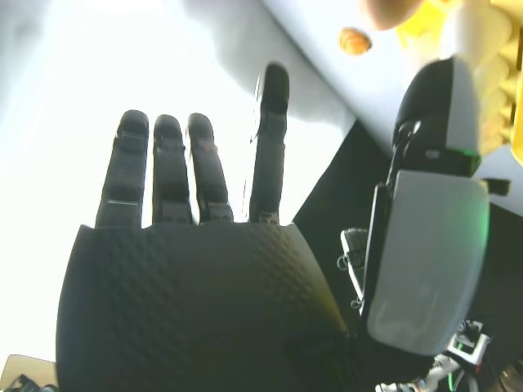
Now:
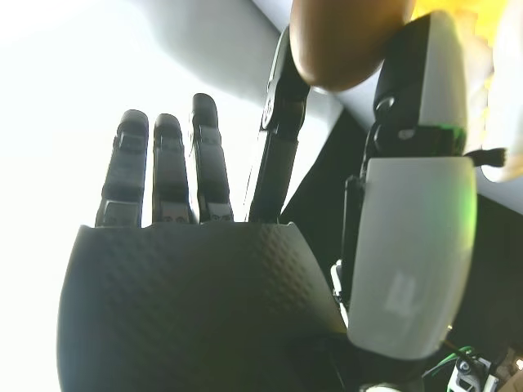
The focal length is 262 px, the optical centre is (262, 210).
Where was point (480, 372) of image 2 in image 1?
[472, 333]
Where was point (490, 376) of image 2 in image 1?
[482, 335]
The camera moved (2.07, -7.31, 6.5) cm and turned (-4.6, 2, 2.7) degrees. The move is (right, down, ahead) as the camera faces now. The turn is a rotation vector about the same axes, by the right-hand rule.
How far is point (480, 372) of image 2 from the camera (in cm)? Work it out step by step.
In image 1: (472, 333)
Lens distortion: too large to triangulate
Depth by eye ≈ 30.1 cm
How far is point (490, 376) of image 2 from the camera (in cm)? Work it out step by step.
In image 1: (482, 335)
Lens distortion: too large to triangulate
Depth by eye ≈ 29.2 cm
